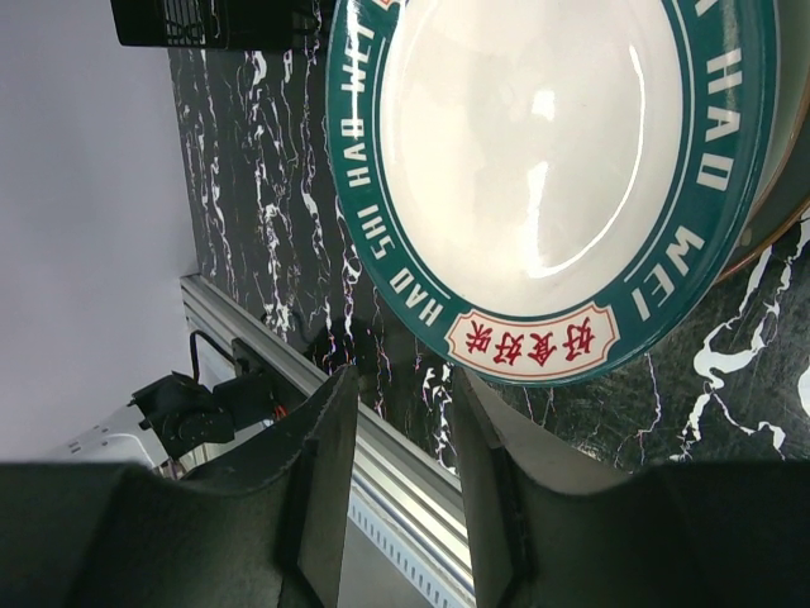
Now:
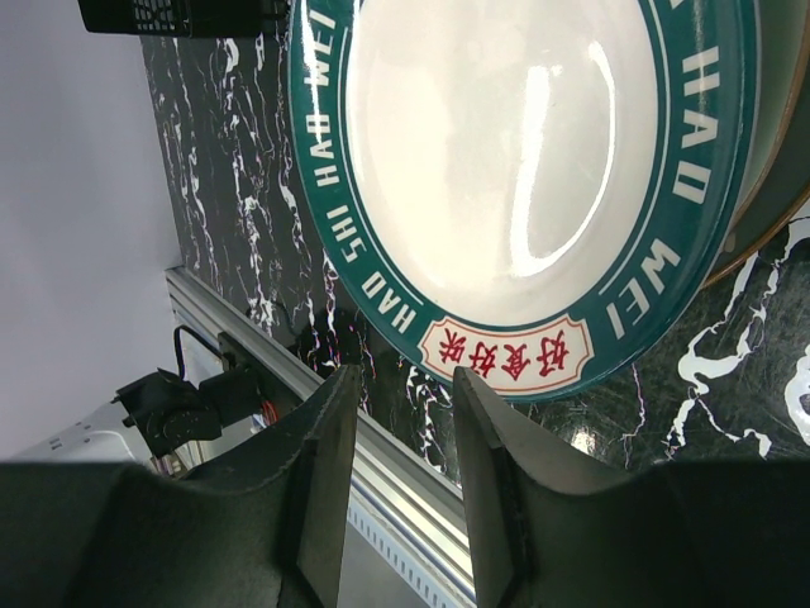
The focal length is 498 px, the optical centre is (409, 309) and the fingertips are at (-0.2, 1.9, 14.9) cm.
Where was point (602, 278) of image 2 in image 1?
[628, 266]
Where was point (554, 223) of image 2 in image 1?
[581, 216]
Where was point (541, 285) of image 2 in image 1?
[567, 275]
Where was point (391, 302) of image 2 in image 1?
[419, 296]
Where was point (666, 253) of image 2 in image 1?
[690, 238]
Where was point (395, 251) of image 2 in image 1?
[423, 248]
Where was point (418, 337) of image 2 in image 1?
[445, 329]
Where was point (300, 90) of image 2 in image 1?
[337, 96]
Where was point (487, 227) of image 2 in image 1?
[515, 223]
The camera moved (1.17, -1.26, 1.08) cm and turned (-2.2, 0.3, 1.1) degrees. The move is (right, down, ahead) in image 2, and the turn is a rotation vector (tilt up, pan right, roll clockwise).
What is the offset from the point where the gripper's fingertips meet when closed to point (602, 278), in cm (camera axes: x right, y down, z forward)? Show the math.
Match in image 1: (628, 266)
Lens distortion: small
With the camera's turn undone = (628, 266) rotated by (2.2, -0.3, -1.1) degrees = (625, 243)
Disparity in y = 243 - 278 = -35 px
Pixels from centre = 243 - 309 = -66 px
Depth = (focal length × move down - pixels from centre × move ahead) / disparity = (498 × (-1.26) - (-66) × 1.08) / (-35) = (-627.48 - (-71.28)) / (-35) = -556.2 / (-35) = 15.9 cm
Right of the camera = (x - centre x) × depth / focal length = (602 - 409) × 15.9 / 498 = 6.2 cm
Down from the camera = (y - centre y) × depth / focal length = (278 - 309) × 15.9 / 498 = -1.0 cm
From the fingertips = (right, down, depth) - fingertips = (6.2, -1.0, 15.9) - (-0.2, 1.9, 14.9) = (6.4, -2.9, 1.0) cm
Between the fingers? no
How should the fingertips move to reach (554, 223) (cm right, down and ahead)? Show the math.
Match in image 1: (581, 216)
Lens distortion: small
With the camera's turn undone = (581, 216) rotated by (2.2, -0.3, -1.1) degrees = (577, 193)
Disparity in y = 193 - 223 = -30 px
Pixels from centre = 193 - 309 = -116 px
Depth = (focal length × move down - pixels from centre × move ahead) / disparity = (498 × (-1.26) - (-116) × 1.08) / (-30) = (-627.48 - (-125.28)) / (-30) = -502.2 / (-30) = 16.7 cm
Right of the camera = (x - centre x) × depth / focal length = (554 - 409) × 16.7 / 498 = 4.9 cm
Down from the camera = (y - centre y) × depth / focal length = (223 - 309) × 16.7 / 498 = -2.9 cm
From the fingertips = (right, down, depth) - fingertips = (4.9, -2.9, 16.7) - (-0.2, 1.9, 14.9) = (5.1, -4.8, 1.8) cm
Between the fingers? no
